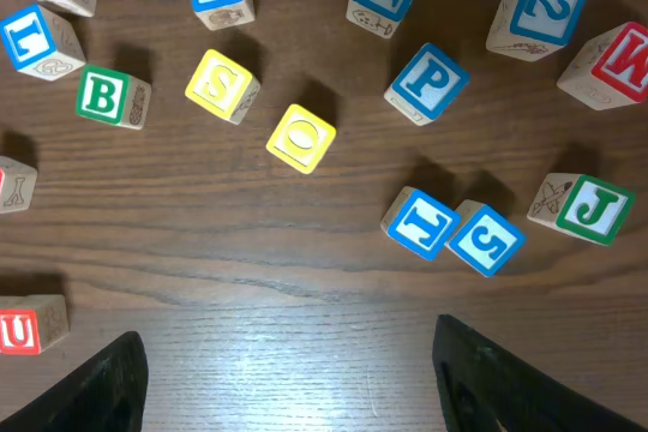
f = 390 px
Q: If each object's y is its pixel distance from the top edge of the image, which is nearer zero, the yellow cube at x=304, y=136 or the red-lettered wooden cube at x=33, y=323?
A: the yellow cube
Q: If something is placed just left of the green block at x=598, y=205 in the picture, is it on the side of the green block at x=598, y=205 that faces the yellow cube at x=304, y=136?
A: yes
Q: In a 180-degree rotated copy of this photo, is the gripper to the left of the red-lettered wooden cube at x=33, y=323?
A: yes
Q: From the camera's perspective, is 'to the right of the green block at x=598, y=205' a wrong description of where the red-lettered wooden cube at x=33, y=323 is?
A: yes
